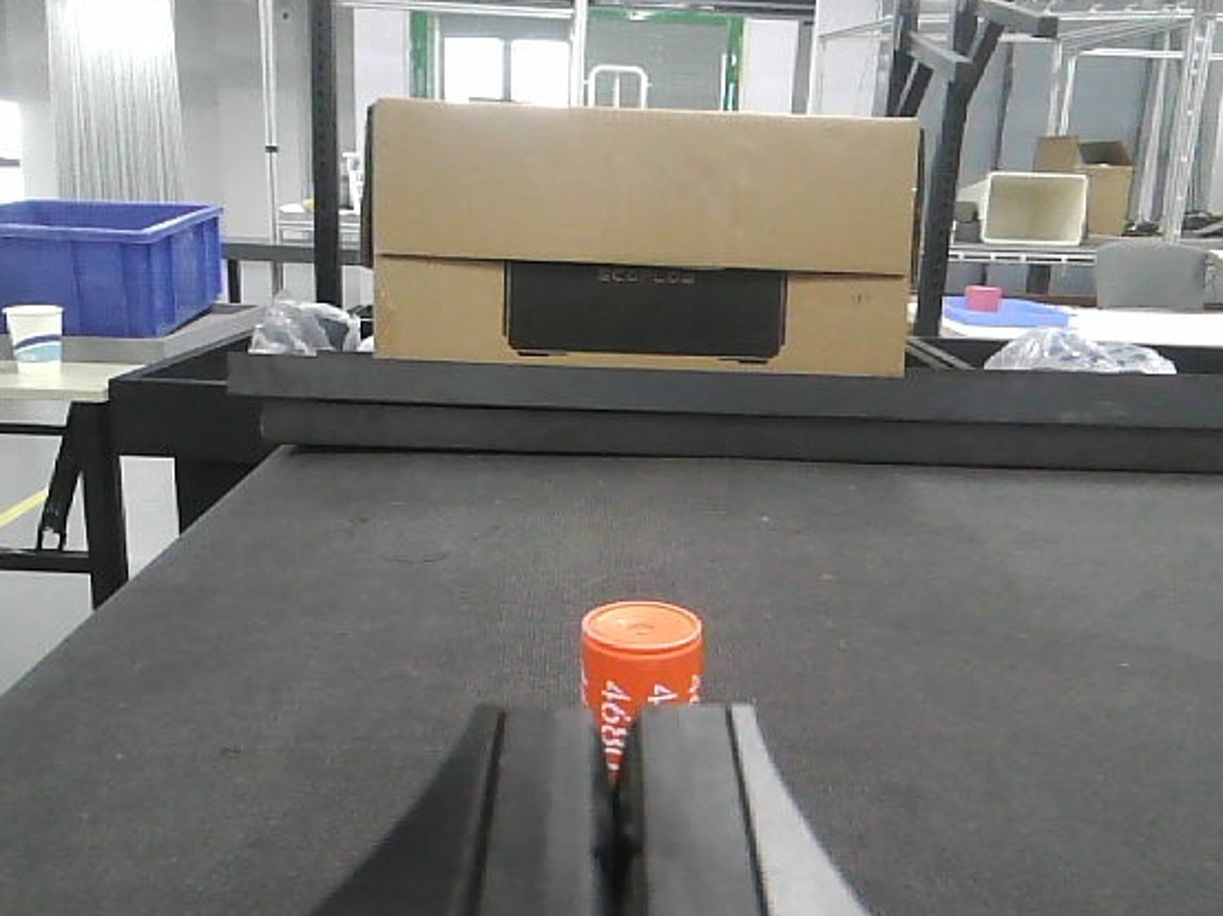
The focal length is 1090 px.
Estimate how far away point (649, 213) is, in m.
0.896
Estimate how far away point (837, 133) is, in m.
0.916
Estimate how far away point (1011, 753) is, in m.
0.474
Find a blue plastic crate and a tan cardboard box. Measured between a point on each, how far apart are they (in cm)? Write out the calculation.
Blue plastic crate: at (129, 271), depth ≈ 136.1 cm
Tan cardboard box: at (788, 204), depth ≈ 90.1 cm
Offset in the image plane ≈ 73.2 cm
Depth offset = 136.1 − 90.1 = 46.0 cm
Total distance = √(offset in the image plane² + depth offset²) = √(73.2² + 46.0²) = 86.5 cm
